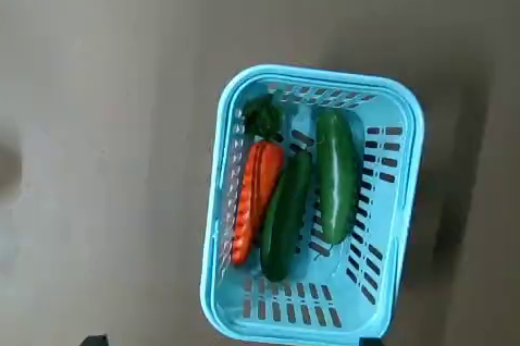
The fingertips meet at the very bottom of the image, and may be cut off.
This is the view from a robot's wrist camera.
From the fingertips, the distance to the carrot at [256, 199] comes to 38cm.
